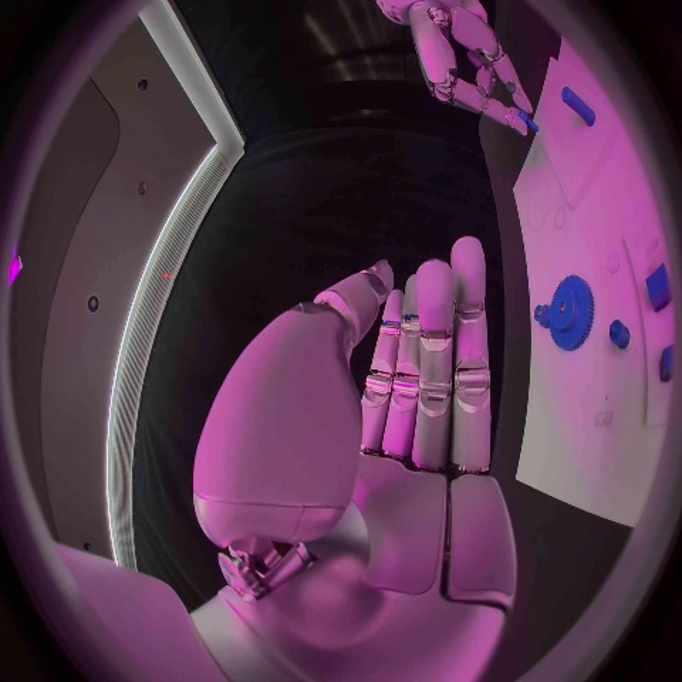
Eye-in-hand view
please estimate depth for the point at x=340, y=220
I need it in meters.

roughly 0.678 meters

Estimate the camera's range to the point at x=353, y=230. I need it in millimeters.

roughly 653 millimeters

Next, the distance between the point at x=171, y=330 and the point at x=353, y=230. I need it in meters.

roughly 1.099 meters

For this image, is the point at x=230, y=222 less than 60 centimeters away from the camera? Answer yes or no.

no

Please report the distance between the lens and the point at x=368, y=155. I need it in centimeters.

roughly 70.2 centimeters

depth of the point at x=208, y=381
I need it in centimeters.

roughly 72.0 centimeters

